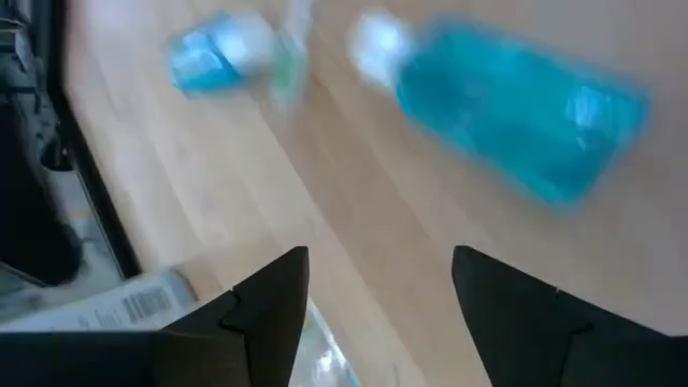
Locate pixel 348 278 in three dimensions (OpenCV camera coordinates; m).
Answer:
(0.001, 0.043, 0.181)

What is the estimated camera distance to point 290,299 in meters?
0.08

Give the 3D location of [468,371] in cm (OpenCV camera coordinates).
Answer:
(5.1, 7.3, 14.6)

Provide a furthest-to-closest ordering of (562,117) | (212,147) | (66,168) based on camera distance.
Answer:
(66,168) → (212,147) → (562,117)

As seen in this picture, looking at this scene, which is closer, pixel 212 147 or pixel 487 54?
pixel 487 54

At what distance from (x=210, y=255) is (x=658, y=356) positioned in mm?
279

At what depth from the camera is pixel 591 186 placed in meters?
0.10

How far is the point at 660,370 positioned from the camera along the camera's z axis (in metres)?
0.04

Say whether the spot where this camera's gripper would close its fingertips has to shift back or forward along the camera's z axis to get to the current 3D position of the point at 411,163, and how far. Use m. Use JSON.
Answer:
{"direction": "forward", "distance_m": 0.035}

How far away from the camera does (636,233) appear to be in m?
0.10

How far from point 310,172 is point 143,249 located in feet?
0.95

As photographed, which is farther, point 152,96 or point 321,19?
point 152,96

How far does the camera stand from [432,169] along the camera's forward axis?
0.14m

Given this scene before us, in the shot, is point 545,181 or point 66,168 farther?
point 66,168

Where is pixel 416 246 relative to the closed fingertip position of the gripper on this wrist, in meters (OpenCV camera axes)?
(0.020, 0.002, 0.041)

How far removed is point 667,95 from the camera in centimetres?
9.1

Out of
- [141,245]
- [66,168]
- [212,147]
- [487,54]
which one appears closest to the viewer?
[487,54]

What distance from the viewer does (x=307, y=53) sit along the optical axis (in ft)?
0.56

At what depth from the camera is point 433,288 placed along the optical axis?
0.15 metres

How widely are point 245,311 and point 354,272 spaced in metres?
0.12

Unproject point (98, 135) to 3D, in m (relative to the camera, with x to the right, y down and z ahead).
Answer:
(-0.290, -0.071, 0.402)

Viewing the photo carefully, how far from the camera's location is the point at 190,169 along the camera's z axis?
0.27 meters

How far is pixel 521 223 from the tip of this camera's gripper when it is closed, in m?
0.05

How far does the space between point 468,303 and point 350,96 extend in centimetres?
10.2

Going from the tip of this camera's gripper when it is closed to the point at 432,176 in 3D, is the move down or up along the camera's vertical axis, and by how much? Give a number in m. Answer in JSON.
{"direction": "up", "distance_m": 0.027}

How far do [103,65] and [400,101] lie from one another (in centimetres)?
35.1

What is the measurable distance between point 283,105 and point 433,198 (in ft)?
0.32
